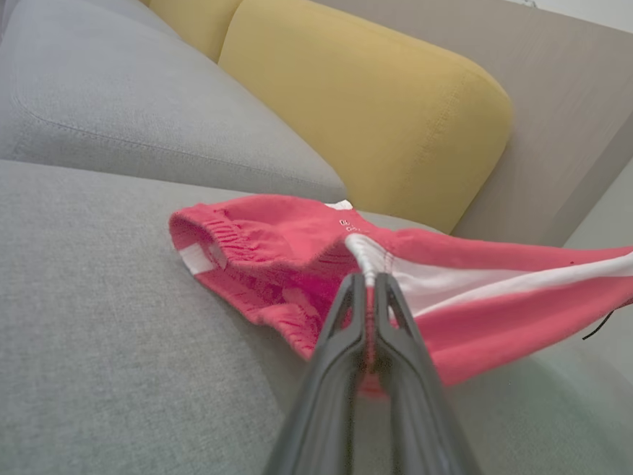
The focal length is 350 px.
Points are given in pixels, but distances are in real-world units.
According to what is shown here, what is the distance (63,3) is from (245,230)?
3.696 feet

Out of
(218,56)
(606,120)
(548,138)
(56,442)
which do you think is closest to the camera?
(56,442)

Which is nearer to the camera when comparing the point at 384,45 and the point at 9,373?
the point at 9,373

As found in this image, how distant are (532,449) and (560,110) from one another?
82.2 cm

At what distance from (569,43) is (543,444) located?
91.0 centimetres

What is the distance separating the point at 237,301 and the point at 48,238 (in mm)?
108

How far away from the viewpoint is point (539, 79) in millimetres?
804

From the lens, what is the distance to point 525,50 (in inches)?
32.88

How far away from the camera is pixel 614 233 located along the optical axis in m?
0.849

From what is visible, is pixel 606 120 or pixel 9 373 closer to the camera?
pixel 9 373

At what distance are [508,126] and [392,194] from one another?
12.91 inches

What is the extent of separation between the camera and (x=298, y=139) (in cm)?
87.3

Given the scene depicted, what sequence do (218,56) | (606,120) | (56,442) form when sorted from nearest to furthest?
(56,442) < (606,120) < (218,56)

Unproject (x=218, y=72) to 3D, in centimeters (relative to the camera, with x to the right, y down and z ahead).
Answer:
(-28.4, -48.6, 111.0)

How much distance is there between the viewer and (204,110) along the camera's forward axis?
25.54 inches

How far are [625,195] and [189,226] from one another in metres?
1.094

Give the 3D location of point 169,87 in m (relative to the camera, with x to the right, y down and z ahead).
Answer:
(-0.255, -0.262, 0.668)

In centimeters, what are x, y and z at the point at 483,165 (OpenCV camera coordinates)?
(39.7, -17.2, 80.1)

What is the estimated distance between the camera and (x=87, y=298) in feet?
0.594

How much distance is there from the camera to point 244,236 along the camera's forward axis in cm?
21.3

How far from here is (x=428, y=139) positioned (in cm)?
69.8

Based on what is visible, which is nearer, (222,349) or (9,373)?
(9,373)

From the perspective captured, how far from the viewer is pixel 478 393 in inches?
9.40
